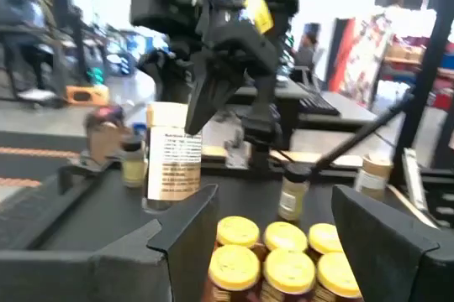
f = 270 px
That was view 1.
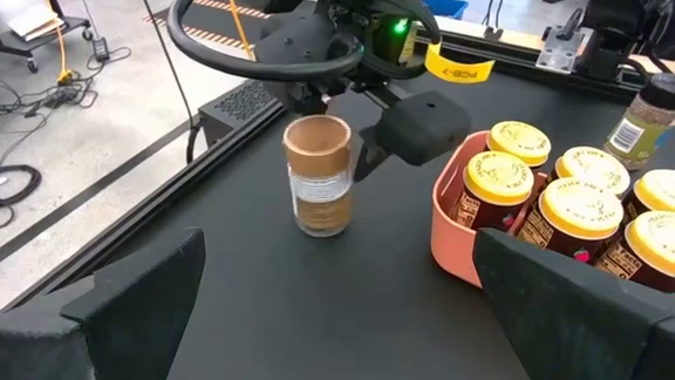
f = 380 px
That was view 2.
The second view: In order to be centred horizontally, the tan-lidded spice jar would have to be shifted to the left.
